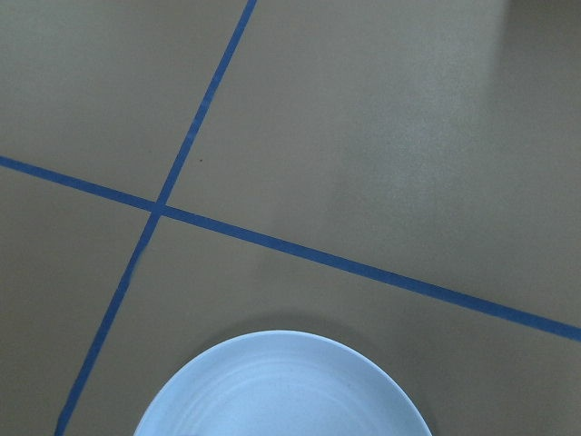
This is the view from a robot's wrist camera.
From the camera's point of view, how much farther is the spot at pixel (221, 180) than the spot at pixel (400, 358)? Use a full sentence.
The spot at pixel (221, 180) is more remote from the camera than the spot at pixel (400, 358) by 61 millimetres.
What's the depth of the spot at pixel (369, 85) in this frame? Use a full sentence.
The depth of the spot at pixel (369, 85) is 400 millimetres.
Roughly how far is the spot at pixel (400, 358) from the spot at pixel (73, 148) in the actual scene? Use a full sentence.
The estimated distance from the spot at pixel (73, 148) to the spot at pixel (400, 358) is 362 millimetres.
How far is the spot at pixel (40, 67) from where the picture was taken? Use a full sentence.
The spot at pixel (40, 67) appears at a camera distance of 454 millimetres.
Compared with the spot at pixel (73, 148), is the spot at pixel (407, 204) closer to the camera?
yes
please estimate depth for the spot at pixel (42, 52)
Use a full sentence.
The spot at pixel (42, 52) sits 461 millimetres from the camera.
